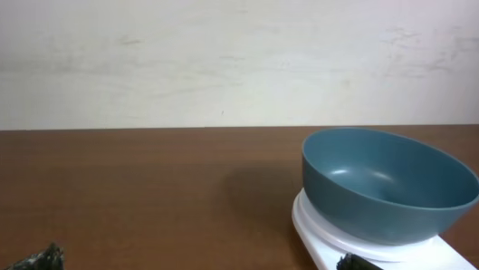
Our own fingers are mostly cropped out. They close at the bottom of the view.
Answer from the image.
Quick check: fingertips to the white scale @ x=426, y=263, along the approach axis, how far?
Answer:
15.0 centimetres in the pointing direction.
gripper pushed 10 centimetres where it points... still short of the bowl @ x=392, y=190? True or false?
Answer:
True
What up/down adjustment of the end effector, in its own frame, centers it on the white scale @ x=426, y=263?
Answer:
The gripper should go 14.8 centimetres down.
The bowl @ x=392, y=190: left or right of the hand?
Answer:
I'm going with right.
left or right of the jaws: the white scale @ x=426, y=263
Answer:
Right!
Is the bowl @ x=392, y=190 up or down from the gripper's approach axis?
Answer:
It's down.
